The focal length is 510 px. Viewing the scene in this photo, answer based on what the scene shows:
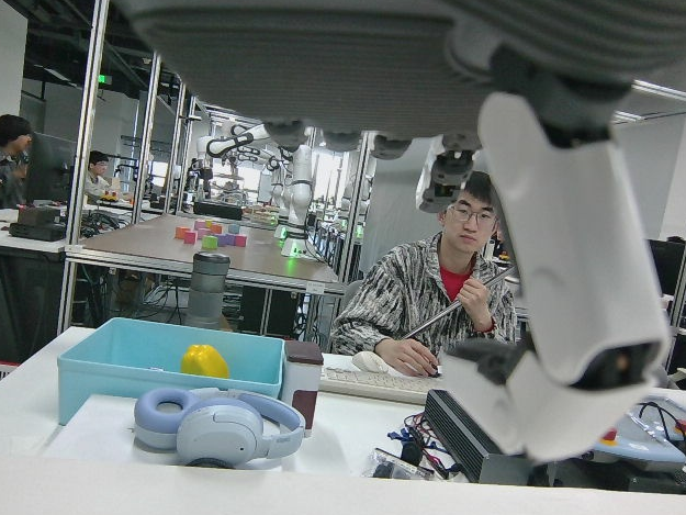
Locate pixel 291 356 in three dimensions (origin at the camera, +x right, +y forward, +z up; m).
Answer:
(-0.082, 0.807, -0.157)

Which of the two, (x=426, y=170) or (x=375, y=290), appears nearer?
(x=426, y=170)

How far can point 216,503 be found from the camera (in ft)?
1.603

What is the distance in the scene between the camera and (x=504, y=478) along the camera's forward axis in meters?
0.735

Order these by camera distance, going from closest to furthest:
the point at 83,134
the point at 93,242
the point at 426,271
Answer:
1. the point at 426,271
2. the point at 83,134
3. the point at 93,242

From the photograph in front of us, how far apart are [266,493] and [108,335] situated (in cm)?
50.7

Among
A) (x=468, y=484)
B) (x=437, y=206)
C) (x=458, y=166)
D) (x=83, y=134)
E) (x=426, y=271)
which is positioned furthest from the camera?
(x=83, y=134)

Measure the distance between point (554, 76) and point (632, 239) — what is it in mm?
27

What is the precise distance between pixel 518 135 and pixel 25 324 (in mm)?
2597

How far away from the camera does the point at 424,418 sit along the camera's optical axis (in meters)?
0.944

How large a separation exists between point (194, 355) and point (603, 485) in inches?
26.22

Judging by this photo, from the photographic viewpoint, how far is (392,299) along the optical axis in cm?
154.3

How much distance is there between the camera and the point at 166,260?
2169 millimetres

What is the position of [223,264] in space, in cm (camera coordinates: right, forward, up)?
(-24.7, 104.9, -1.4)

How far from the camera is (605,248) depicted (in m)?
0.076

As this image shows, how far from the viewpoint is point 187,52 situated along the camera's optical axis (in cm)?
8.6

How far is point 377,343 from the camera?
134.7 centimetres

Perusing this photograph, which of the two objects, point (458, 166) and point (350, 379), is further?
point (350, 379)

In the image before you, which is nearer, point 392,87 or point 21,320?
point 392,87

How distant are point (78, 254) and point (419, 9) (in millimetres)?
2292

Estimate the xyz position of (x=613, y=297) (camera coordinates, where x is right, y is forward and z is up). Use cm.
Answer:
(4.1, 7.6, -0.6)

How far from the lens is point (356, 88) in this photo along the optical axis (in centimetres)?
9.1
